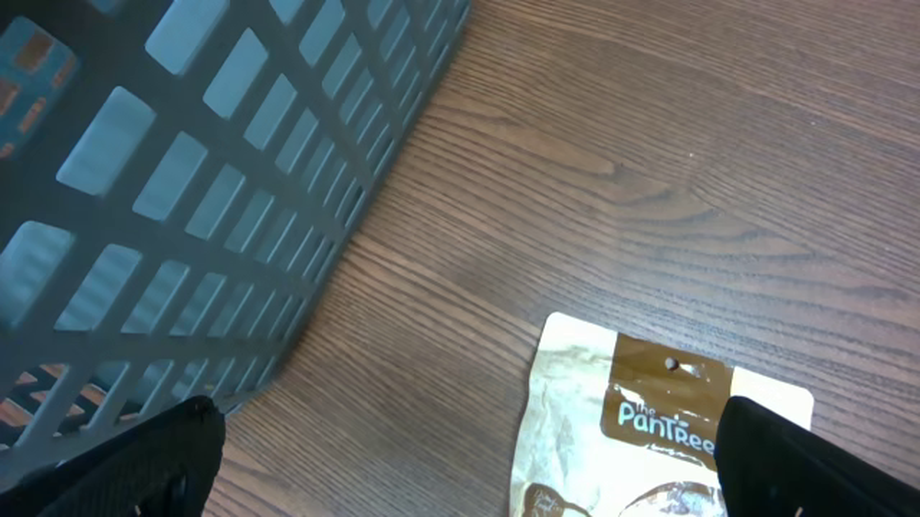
Q: To put the grey basket at (209, 115) at the image centre by turning the camera, should the camera turn right or left?
A: left
Q: Suppose a half-photo thumbnail must exclude the part of the grey basket at (209, 115). Which half, left or right, should it show?
A: right
Q: From the camera's view, which way should the gripper move to reach the brown-and-cream Pantree snack pouch at (627, 399): right or left?
A: right
Q: If you had to nudge the brown-and-cream Pantree snack pouch at (627, 399) into the gripper's reach, which direction, left or right, in the camera frame would you nudge it?
A: left
